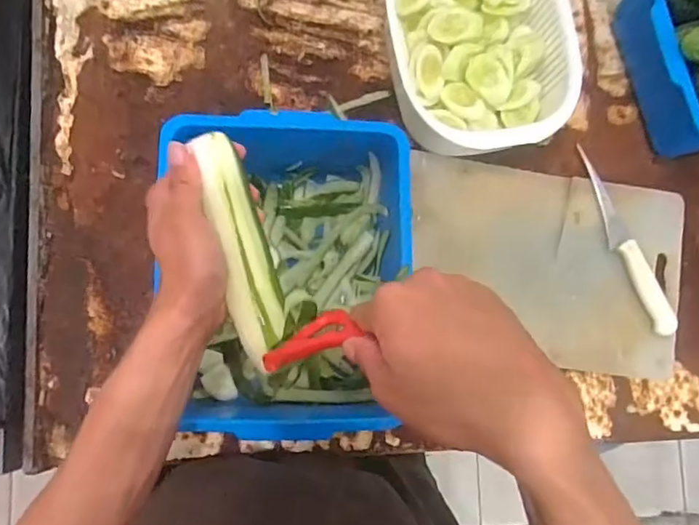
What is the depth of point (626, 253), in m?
0.631
